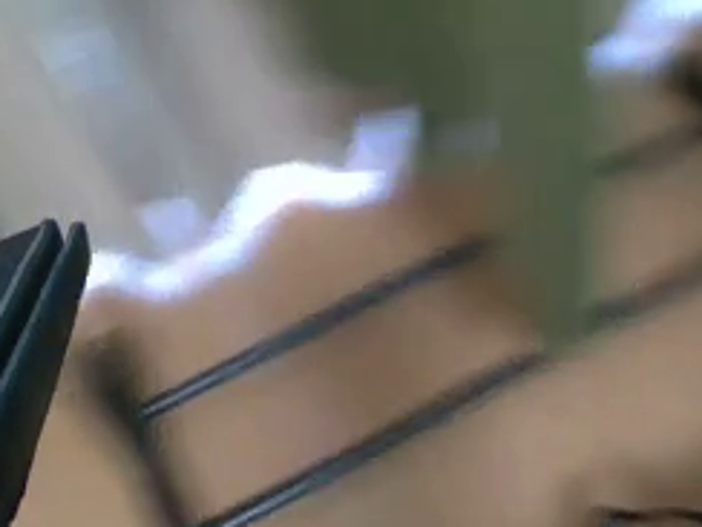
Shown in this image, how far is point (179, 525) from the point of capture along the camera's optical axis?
90.3 centimetres

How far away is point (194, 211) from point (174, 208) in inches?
0.94

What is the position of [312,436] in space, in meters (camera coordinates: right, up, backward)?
(-0.041, -0.173, -0.945)

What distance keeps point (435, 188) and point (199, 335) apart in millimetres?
319

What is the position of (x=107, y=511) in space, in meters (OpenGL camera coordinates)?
(-0.249, -0.251, -0.947)

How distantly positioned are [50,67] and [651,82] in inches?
26.99

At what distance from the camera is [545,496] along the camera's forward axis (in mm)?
859

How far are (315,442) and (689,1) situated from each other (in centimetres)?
71.6

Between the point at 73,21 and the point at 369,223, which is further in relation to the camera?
the point at 369,223

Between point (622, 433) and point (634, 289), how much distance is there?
166 mm

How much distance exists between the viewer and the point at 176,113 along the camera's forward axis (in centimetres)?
96.2

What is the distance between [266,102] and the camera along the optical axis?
104.1 cm

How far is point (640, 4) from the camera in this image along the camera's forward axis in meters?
1.15

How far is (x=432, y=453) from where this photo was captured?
0.91m

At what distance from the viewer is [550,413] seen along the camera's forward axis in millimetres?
906

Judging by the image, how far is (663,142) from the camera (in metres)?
1.07

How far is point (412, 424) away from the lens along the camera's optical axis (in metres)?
0.93

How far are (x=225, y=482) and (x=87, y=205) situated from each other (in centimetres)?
33.1

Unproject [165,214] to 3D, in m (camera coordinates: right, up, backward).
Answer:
(-0.208, 0.056, -1.043)
